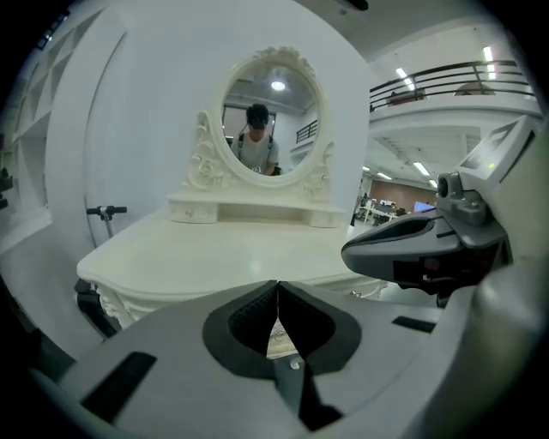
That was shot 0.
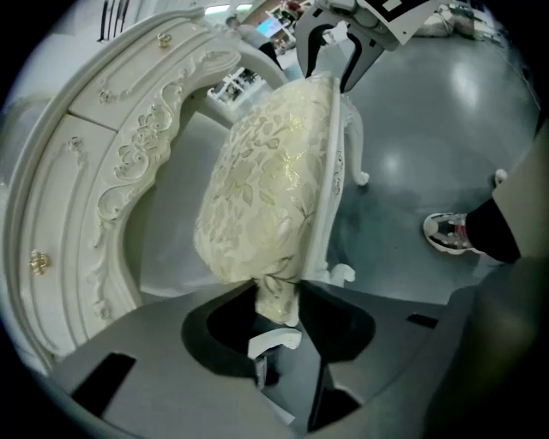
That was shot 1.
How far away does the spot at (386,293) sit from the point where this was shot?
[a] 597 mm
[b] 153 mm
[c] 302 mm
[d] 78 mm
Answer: c
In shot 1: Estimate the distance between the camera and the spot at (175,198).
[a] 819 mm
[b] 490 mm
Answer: b
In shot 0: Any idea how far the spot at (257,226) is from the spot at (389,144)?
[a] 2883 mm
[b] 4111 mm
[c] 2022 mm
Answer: b
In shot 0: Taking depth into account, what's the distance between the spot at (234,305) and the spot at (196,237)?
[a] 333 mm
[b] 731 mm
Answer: a
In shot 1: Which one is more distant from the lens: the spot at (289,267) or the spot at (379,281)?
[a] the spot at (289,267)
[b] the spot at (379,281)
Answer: b
